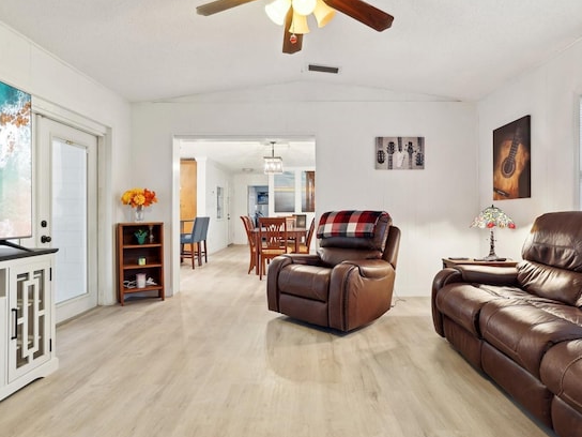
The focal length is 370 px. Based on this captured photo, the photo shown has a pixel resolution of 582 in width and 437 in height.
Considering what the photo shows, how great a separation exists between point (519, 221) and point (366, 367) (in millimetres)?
2307

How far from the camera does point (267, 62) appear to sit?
12.5 feet

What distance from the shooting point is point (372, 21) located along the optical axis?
2.15m

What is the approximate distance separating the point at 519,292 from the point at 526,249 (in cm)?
45

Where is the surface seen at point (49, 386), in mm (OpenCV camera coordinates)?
(-1417, 986, 2234)

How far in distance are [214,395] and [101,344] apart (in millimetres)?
1375

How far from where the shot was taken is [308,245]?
19.4 ft

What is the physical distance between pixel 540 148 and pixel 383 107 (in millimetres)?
1828

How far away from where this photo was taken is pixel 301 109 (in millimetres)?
4511

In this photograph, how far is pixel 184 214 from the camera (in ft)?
28.8

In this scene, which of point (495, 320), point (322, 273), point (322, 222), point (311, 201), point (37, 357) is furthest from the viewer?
point (311, 201)

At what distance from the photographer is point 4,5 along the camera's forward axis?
249cm

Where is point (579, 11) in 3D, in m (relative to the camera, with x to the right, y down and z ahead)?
(1.94, -1.39, 2.39)

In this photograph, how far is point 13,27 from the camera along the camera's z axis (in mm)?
2749

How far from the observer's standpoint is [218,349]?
9.14 ft

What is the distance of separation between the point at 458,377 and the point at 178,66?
11.8 ft

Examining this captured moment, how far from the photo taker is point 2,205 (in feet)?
8.18

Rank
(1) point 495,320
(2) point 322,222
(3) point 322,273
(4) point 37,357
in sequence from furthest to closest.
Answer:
(2) point 322,222
(3) point 322,273
(4) point 37,357
(1) point 495,320

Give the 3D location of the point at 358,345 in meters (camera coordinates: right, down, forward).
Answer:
(0.52, 0.98, 2.80)

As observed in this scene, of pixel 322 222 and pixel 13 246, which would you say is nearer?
pixel 13 246

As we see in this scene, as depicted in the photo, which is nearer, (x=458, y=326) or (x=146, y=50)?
(x=458, y=326)

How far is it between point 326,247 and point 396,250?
721 mm

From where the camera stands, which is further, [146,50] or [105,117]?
[105,117]
